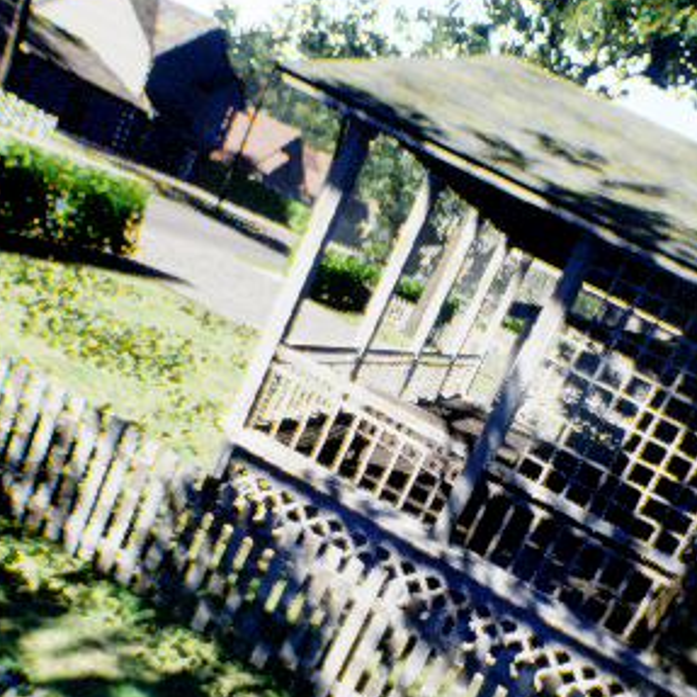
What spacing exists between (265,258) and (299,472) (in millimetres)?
30744

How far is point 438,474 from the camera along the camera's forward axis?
8547 millimetres

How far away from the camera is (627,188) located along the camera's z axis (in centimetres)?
779

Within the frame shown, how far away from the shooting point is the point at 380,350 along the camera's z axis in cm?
1135

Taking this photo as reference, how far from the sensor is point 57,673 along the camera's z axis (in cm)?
537

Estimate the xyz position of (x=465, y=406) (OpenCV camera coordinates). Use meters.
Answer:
(2.61, 1.30, 16.90)

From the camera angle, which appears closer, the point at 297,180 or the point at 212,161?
the point at 212,161

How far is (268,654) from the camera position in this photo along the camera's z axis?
614 cm

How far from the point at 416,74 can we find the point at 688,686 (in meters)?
7.15

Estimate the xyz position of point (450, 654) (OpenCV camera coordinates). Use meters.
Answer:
(0.77, 2.31, 5.57)

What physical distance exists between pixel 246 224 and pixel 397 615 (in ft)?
154

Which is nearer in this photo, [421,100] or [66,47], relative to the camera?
[421,100]

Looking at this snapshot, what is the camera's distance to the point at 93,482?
22.2 ft

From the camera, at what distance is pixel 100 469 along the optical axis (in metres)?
6.74

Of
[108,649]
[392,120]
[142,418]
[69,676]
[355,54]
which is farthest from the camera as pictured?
[355,54]

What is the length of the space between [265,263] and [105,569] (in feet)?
94.8

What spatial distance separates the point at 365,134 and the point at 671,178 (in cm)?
359

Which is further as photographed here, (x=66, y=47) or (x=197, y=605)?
(x=66, y=47)

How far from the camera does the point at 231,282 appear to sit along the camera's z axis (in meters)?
26.1

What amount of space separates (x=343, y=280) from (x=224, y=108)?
39.5 metres

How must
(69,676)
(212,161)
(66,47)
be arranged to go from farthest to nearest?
(212,161) > (66,47) > (69,676)

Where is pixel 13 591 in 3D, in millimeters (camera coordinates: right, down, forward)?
(-2447, 1831, 5994)

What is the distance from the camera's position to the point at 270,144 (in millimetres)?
76506
